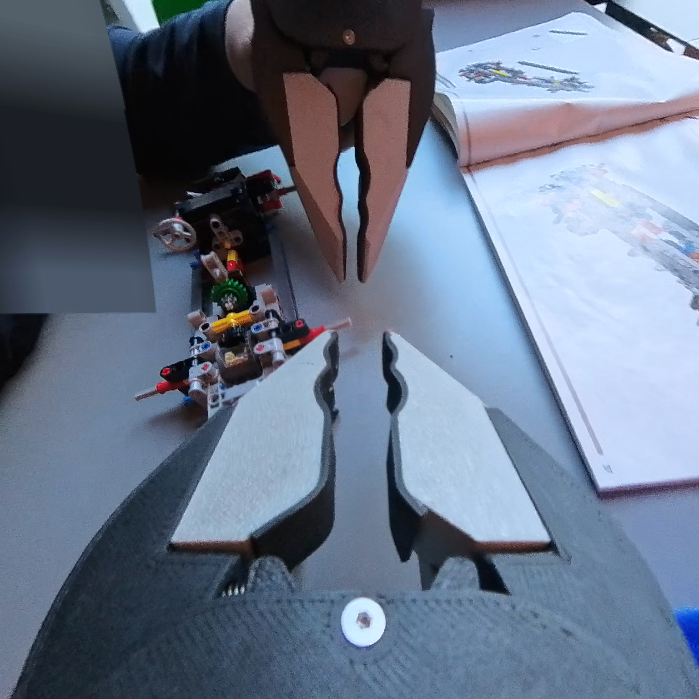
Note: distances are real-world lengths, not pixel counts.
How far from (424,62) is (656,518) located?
233 mm

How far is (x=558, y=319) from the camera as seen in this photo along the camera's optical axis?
19.7 cm

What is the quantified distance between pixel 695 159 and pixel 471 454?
302mm

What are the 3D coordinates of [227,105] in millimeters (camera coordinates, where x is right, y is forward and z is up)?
(-98, 312, 196)

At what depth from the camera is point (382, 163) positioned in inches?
7.88

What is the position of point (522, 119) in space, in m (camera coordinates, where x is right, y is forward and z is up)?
(0.131, 0.282, 0.172)

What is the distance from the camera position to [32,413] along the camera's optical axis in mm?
254

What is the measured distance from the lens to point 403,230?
28.0cm

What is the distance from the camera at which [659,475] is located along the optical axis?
0.141m

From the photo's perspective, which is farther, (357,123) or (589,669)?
(357,123)

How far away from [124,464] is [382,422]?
15.0cm

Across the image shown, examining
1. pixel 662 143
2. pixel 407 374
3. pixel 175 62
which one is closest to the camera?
pixel 407 374

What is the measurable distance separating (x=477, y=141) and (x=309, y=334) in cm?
20.8

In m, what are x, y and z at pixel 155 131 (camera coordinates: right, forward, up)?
(-0.181, 0.364, 0.203)

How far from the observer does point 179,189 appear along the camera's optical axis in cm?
41.2

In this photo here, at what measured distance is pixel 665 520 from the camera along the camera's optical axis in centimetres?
13.5

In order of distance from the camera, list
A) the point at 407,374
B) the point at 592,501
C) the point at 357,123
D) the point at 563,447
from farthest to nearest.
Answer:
the point at 357,123, the point at 563,447, the point at 407,374, the point at 592,501

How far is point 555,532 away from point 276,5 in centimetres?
23.1

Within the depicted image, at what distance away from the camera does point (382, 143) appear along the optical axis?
19.8cm

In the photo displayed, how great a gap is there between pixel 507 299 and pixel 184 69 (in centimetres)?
30.9

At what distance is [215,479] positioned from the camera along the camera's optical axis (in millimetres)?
75

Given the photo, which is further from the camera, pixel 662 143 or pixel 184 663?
pixel 662 143

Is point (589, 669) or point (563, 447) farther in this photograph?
point (563, 447)
